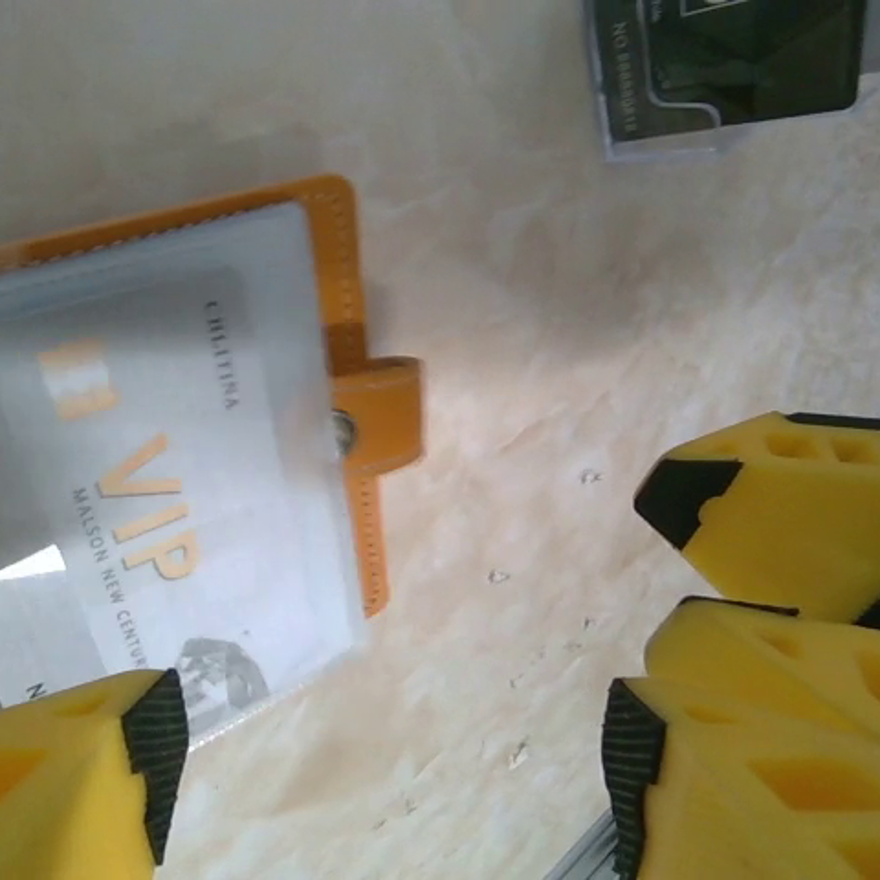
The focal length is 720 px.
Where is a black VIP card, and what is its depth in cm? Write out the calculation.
Position in the image: (688, 65)
Edges: (600, 70), (858, 70)
Apparent size = 858 - 600 = 258 px
Real size ≈ 5.9 cm
Distance from the camera = focal length · real size / apparent size = 720 · 5.9 / 258 = 16.5 cm
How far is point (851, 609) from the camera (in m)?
0.151
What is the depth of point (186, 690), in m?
0.134
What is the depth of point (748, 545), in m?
0.150
